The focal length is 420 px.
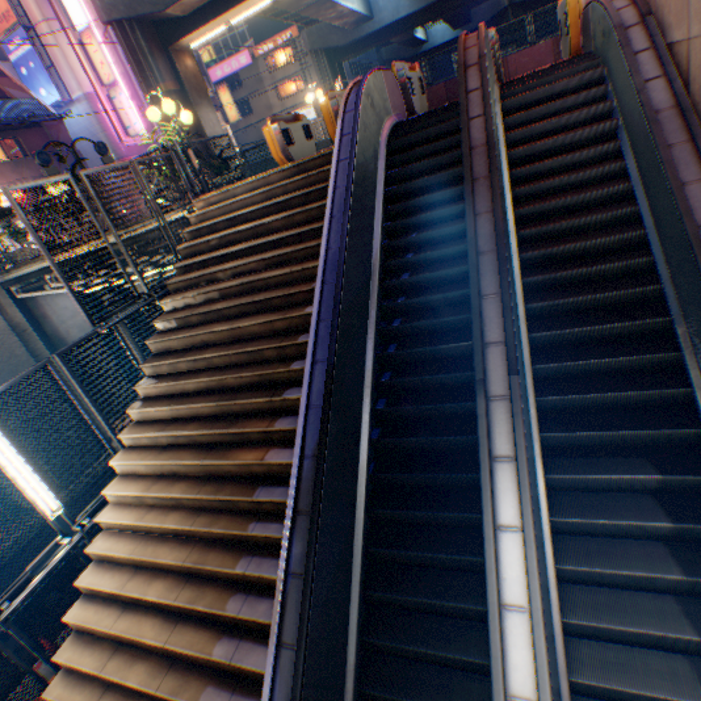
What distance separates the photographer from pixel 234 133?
52.9 meters

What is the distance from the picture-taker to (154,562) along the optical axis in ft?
19.1

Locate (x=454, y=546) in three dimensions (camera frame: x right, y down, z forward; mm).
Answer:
(1116, 2095, 4559)

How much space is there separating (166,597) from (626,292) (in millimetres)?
6731

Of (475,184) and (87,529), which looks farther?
(87,529)

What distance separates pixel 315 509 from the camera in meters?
4.20

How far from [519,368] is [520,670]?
7.90 ft

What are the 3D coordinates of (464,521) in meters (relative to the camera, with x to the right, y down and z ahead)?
(1.24, 1.86, 4.64)

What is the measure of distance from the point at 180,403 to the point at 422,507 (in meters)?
4.11

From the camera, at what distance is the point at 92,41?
28614 mm

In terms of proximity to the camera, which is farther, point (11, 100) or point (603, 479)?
point (11, 100)

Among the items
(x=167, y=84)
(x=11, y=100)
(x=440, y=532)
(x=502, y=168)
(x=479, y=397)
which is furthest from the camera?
(x=11, y=100)

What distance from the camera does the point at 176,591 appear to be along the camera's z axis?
5.44 meters

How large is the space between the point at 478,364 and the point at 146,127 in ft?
127

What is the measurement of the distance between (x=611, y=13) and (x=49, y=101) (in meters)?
36.7

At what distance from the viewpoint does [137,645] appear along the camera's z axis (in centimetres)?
555

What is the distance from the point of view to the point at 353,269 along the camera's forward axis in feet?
18.6

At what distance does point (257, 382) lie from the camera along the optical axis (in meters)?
6.37

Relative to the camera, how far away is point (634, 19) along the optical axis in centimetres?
532

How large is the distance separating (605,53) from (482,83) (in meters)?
1.99

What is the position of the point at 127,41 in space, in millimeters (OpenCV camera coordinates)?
(-9769, -13583, 18027)

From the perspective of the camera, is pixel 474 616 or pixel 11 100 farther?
pixel 11 100

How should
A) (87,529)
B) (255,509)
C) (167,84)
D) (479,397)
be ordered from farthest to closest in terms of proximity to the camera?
(167,84)
(87,529)
(255,509)
(479,397)
